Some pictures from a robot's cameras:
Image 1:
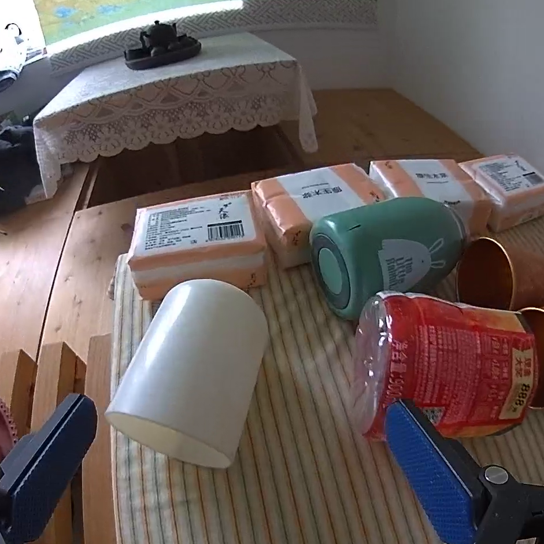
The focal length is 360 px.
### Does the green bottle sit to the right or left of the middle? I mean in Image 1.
right

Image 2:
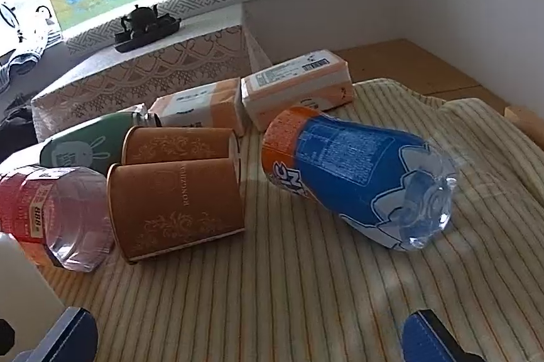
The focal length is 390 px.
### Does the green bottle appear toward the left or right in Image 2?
left

